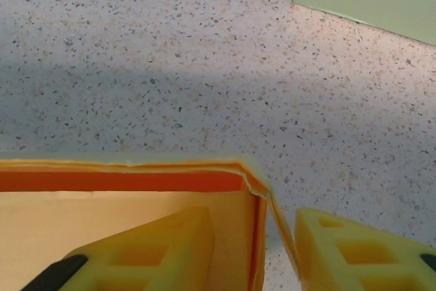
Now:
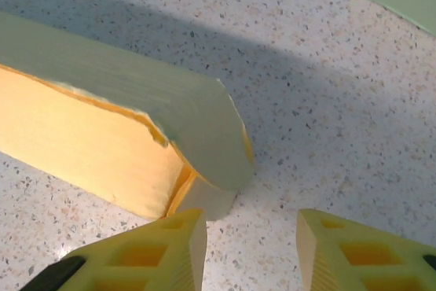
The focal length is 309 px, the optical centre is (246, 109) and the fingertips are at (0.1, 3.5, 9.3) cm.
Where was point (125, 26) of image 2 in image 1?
[72, 92]
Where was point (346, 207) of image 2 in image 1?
[360, 200]
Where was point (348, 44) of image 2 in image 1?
[306, 51]
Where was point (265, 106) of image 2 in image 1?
[252, 131]
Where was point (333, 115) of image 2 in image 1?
[317, 119]
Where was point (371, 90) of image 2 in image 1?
[340, 86]
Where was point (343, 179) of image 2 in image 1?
[348, 175]
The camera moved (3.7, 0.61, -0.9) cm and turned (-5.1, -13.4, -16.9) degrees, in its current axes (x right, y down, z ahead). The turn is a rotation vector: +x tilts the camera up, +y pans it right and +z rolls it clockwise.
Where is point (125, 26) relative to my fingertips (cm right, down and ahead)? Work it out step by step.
In image 1: (72, 92)
Lens distortion: small
Without the rotation = (72, 92) rotated by (5.1, 13.4, 16.9) degrees = (170, 31)
Shift in x = 170 - 125 = 45 px
Pixels from centre = 170 - 246 = -76 px
Depth = (focal length · move right - pixels from centre · move ahead) / shift = (309 · 3.7 - (-76) · (-0.9)) / 45 = (1143.3 - 68.4) / 45 = 1074.9 / 45 = 23.9 cm
Right of the camera = (x - centre x) · depth / focal length = (125 - 246) · 23.9 / 309 = -9.4 cm
Down from the camera = (y - centre y) · depth / focal length = (26 - 109) · 23.9 / 309 = -6.4 cm
Offset = (right, down, depth) - fingertips = (-9.4, -6.4, 23.9) - (0.1, 3.5, 9.3) = (-9.5, -9.9, 14.6) cm
Between the fingers? no
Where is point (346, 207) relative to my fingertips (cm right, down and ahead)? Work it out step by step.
In image 1: (360, 200)
Lens distortion: small
Without the rotation = (360, 200) rotated by (5.1, 13.4, 16.9) degrees = (414, 222)
Shift in x = 414 - 346 = 68 px
Pixels from centre = 414 - 246 = 168 px
Depth = (focal length · move right - pixels from centre · move ahead) / shift = (309 · 3.7 - 168 · (-0.9)) / 68 = (1143.3 - (-151.2)) / 68 = 1294.5 / 68 = 19.0 cm
Right of the camera = (x - centre x) · depth / focal length = (346 - 246) · 19.0 / 309 = 6.1 cm
Down from the camera = (y - centre y) · depth / focal length = (207 - 109) · 19.0 / 309 = 6.0 cm
Offset = (right, down, depth) - fingertips = (6.1, 6.0, 19.0) - (0.1, 3.5, 9.3) = (6.0, 2.5, 9.7) cm
Between the fingers? no
